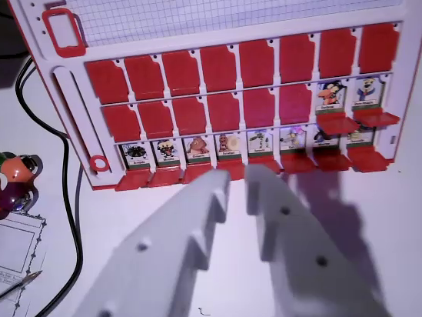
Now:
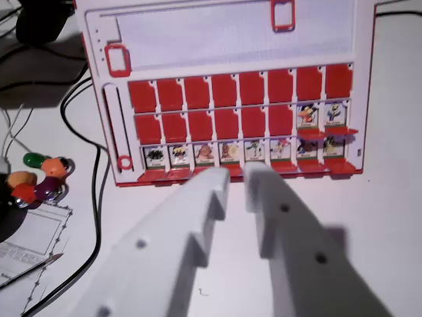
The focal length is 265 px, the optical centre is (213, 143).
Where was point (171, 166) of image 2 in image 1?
[158, 165]
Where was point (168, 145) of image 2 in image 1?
[151, 140]
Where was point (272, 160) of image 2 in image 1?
[282, 152]
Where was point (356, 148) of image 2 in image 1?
[390, 134]
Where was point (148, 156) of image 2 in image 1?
[128, 154]
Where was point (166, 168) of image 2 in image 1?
[151, 168]
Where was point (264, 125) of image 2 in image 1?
[274, 111]
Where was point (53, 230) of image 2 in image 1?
[27, 244]
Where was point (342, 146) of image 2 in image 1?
[372, 132]
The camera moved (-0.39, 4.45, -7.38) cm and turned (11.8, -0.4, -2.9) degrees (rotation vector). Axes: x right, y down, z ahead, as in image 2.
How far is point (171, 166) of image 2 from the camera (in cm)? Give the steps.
Match in image 1: (158, 165)
Lens distortion: small
With the camera's turn undone = (158, 165) rotated by (-11.8, 0.4, 2.9) degrees = (155, 219)
Parallax in y = 219 - 166 = 53 px
Pixels from centre = 219 - 143 = 76 px
Depth = (focal length * move down - pixels from centre * move ahead) / parallax = (265 * 4.45 - 76 * (-7.38)) / 53 = (1179.25 - (-560.88)) / 53 = 1740.13 / 53 = 32.8 cm
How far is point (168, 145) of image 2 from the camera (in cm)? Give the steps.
Match in image 1: (151, 140)
Lens distortion: small
With the camera's turn undone = (151, 140) rotated by (-11.8, 0.4, 2.9) degrees = (151, 192)
Parallax in y = 192 - 145 = 47 px
Pixels from centre = 192 - 143 = 49 px
Depth = (focal length * move down - pixels from centre * move ahead) / parallax = (265 * 4.45 - 49 * (-7.38)) / 47 = (1179.25 - (-361.62)) / 47 = 1540.87 / 47 = 32.8 cm
